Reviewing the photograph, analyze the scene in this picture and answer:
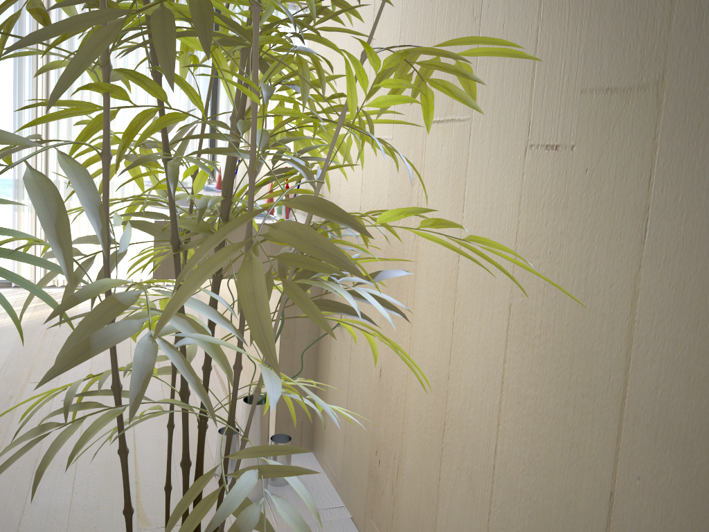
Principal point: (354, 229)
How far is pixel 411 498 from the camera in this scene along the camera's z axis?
137 cm

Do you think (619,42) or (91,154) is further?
(91,154)

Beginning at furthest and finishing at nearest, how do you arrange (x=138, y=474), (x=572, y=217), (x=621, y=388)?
(x=138, y=474) > (x=572, y=217) > (x=621, y=388)

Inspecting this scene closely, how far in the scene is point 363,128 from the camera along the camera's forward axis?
0.82m

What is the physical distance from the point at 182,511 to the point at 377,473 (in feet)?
3.17

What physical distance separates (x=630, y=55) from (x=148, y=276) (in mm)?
3931

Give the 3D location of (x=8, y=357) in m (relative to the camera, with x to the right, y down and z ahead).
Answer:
(-1.56, 0.58, 2.76)

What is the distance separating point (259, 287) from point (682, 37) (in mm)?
606

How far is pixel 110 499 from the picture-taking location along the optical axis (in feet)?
5.64

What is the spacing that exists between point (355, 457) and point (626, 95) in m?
1.25

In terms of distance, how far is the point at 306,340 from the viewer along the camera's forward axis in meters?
2.01

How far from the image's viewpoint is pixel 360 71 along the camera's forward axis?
0.62 meters

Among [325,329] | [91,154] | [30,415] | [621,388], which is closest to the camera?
[325,329]

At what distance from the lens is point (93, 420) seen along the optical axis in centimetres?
220

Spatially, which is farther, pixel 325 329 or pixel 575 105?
pixel 575 105

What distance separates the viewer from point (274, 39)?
751 mm

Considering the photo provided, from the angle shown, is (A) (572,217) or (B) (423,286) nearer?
(A) (572,217)

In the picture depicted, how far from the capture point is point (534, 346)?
982 mm

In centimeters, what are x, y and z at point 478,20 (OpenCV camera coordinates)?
(23, -40, 116)

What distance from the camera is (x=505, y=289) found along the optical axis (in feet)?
3.48

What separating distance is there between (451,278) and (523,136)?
0.34 metres

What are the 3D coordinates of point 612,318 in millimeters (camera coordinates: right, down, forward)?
(349, 121, 830)

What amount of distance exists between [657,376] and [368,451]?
3.31 ft
